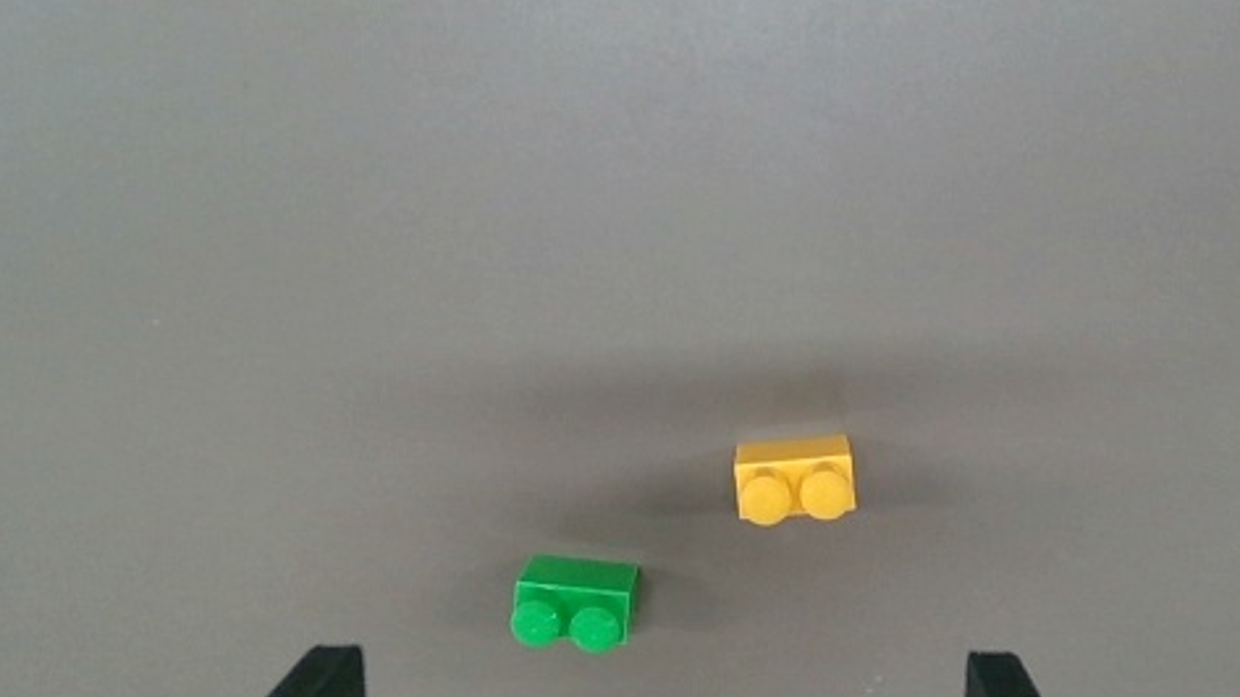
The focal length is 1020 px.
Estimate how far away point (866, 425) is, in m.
0.57
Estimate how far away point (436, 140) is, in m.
0.54
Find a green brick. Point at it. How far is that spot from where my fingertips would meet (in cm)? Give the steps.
Where the fingertips would meet: pixel (670, 673), depth: about 16.4 cm
Green brick: pixel (578, 598), depth: about 53.0 cm
Forward = object depth - fingertip depth = 53.0 - 16.4 = 36.6 cm
Right of the fingertips: about -7.1 cm
Down from the fingertips: about 10.0 cm
Total distance = sqrt(forward^2 + right^2 + down^2) = sqrt(36.6^2 + (-7.1)^2 + 10.0^2) = 38.6 cm
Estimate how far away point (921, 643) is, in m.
0.59
